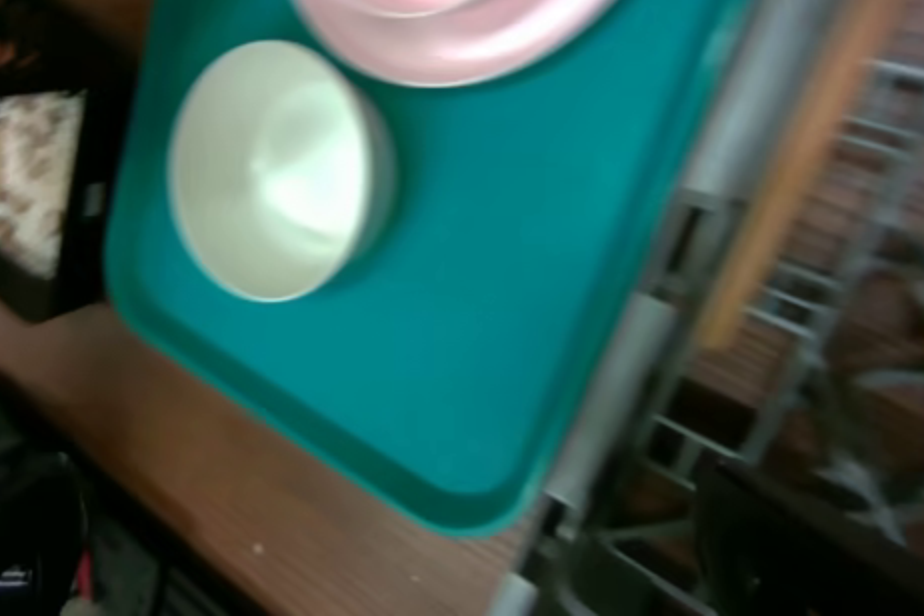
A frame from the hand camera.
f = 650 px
the white bowl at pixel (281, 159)/the teal tray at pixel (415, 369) closer to jaws = the teal tray
